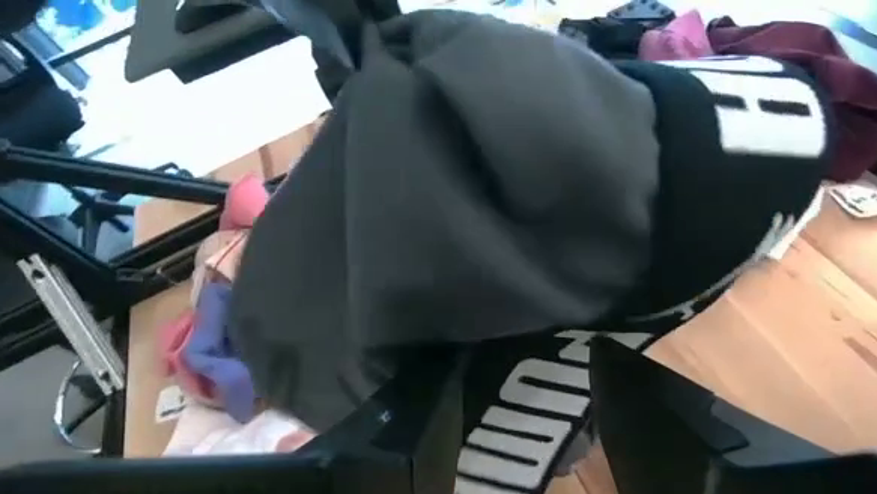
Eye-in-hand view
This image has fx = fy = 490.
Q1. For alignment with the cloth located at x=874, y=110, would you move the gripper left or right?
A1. right

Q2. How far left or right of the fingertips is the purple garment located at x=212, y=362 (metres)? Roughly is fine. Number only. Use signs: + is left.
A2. +0.25

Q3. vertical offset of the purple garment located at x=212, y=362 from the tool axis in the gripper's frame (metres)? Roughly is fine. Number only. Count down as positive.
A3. +0.16

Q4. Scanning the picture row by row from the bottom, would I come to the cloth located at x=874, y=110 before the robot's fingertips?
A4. no

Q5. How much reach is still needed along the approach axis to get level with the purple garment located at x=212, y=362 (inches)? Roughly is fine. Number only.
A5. 10

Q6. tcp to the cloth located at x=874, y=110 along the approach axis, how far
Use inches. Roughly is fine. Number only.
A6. 12

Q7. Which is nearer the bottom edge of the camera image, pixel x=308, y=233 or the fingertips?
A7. the fingertips

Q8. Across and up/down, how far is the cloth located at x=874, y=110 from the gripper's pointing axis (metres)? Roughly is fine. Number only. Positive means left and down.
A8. -0.29, -0.04

